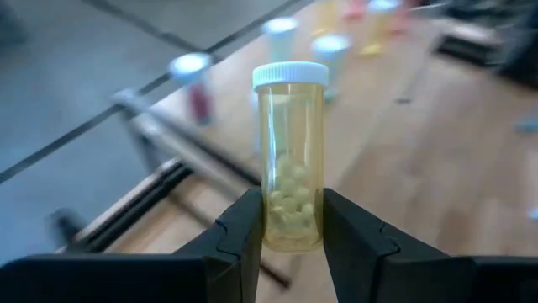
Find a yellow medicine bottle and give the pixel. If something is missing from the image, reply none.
<292, 168>
